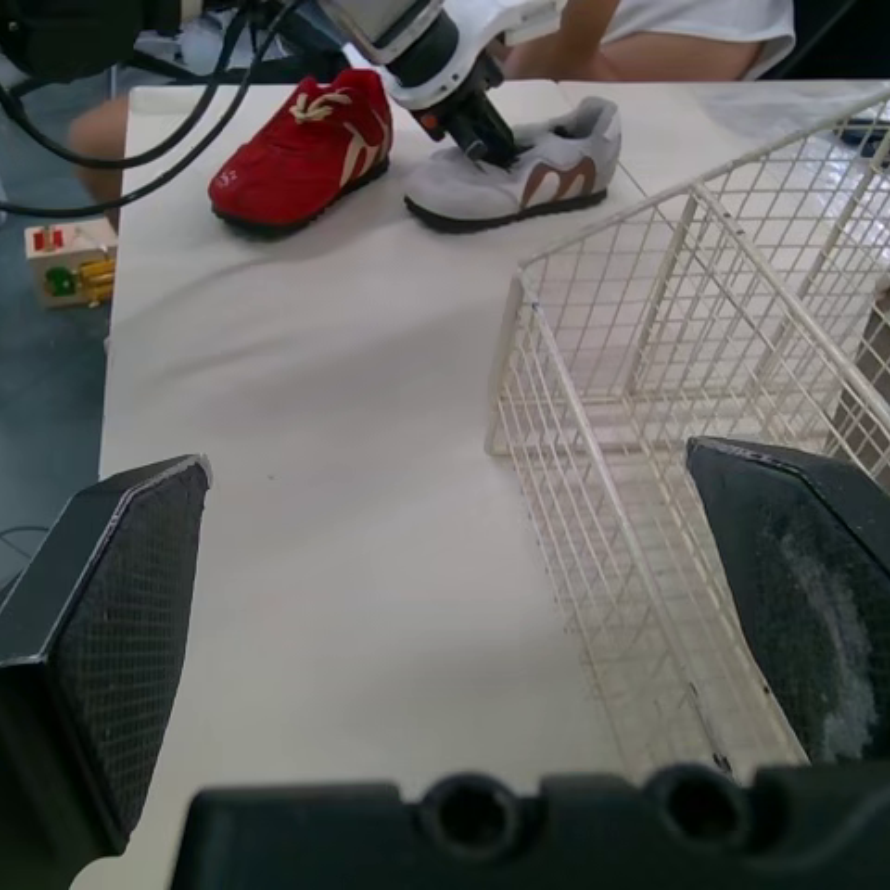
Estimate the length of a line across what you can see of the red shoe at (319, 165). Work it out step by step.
Physical size ≈ 6.9 cm
Endpoints: (271, 120), (348, 193)
Apparent size = √((348 - 271)² + (193 - 120)²) = 106 px
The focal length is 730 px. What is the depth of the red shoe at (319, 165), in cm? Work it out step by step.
Depth = focal length · physical size / apparent size = 730 · 6.9 / 106 = 47.5 cm
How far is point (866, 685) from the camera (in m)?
0.065
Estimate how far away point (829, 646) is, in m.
0.070
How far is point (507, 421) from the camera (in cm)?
36.6
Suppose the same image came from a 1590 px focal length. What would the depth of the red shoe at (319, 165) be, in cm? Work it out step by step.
Depth = focal length · physical size / apparent size = 1590 · 6.9 / 106 = 103.5 cm
